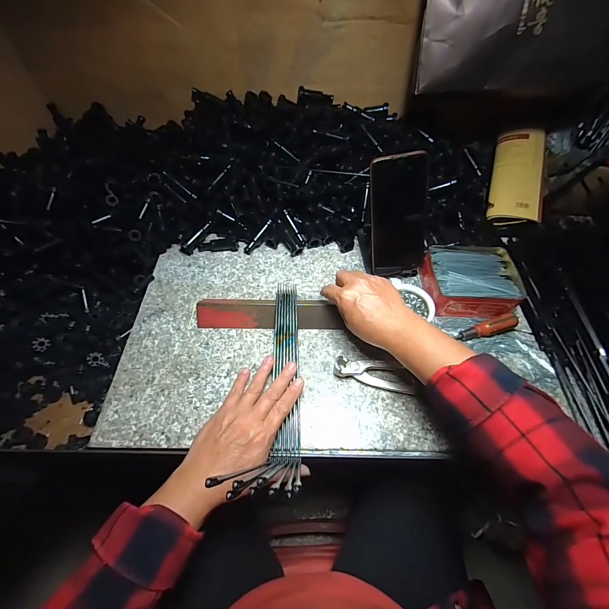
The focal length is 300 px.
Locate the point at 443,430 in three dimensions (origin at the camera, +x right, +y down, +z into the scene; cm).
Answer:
(15.5, 14.1, 33.8)

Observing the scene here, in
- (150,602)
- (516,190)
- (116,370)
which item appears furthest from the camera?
(516,190)

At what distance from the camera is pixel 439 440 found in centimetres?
35.2

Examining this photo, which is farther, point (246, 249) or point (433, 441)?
point (246, 249)

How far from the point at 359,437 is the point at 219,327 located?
239 millimetres

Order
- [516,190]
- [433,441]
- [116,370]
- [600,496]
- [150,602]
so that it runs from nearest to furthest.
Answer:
[600,496]
[150,602]
[433,441]
[116,370]
[516,190]

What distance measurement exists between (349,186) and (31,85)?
0.618 metres

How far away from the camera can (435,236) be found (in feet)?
1.685

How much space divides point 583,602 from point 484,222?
497mm

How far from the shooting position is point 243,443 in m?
0.320

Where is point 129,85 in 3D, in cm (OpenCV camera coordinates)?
(-33.3, -41.7, 57.8)

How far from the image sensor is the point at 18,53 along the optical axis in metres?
0.532

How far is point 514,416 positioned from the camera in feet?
0.838

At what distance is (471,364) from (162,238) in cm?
49.1

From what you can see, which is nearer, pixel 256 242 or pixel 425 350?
pixel 425 350

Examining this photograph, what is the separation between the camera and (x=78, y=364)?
412 mm

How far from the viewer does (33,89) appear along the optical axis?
0.564 meters

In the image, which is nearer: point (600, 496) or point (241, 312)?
point (600, 496)

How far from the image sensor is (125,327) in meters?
0.446

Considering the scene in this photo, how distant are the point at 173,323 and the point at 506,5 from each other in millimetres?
638

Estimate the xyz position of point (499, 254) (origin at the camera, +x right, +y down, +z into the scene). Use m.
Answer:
(0.305, -0.079, 0.472)

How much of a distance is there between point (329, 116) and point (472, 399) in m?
0.517

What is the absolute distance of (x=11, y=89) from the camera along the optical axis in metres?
0.524
